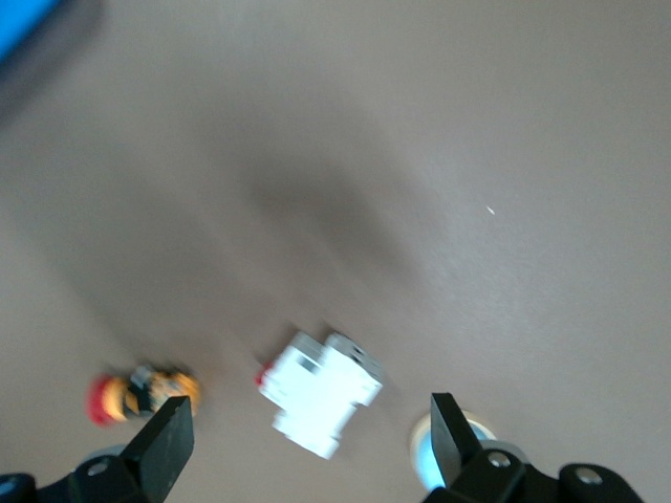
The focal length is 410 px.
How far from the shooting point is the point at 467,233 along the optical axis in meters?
0.296

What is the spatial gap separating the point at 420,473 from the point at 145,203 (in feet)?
0.982

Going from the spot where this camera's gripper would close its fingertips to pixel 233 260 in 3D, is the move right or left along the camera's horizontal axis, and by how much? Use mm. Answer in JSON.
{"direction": "left", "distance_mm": 72}

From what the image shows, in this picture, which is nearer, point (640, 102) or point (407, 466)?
point (640, 102)

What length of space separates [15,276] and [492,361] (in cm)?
40.2

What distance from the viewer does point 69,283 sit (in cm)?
34.2

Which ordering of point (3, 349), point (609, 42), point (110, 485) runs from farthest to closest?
point (3, 349) → point (609, 42) → point (110, 485)

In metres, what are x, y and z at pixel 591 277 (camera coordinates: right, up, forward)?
(0.182, -0.017, 0.288)

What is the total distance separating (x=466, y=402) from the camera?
12.23 inches

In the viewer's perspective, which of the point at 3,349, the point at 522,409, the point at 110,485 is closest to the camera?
the point at 110,485

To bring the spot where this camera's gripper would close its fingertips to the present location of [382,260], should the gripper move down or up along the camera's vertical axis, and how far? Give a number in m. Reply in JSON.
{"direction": "up", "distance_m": 0.054}

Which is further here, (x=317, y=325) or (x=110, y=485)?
(x=317, y=325)

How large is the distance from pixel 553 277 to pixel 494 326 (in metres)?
0.055

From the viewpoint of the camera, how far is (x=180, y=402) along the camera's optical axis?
0.141 m

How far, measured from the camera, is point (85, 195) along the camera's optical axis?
330mm

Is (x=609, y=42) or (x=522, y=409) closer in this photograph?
(x=609, y=42)

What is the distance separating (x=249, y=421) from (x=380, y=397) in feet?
0.365

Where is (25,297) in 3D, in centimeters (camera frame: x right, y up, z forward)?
(-27.1, -3.8, 34.9)

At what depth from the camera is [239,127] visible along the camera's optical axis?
1.008 feet

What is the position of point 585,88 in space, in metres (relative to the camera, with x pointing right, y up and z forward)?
(0.169, 0.113, 0.275)

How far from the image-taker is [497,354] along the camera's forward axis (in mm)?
303

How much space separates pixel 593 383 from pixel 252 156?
1.003 feet

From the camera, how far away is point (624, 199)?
0.280 m

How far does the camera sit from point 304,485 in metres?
0.335

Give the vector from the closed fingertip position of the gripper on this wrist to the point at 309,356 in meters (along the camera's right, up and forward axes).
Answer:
(-0.009, -0.014, 0.124)

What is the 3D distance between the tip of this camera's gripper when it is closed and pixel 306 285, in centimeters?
15.6

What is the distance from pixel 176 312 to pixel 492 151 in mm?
274
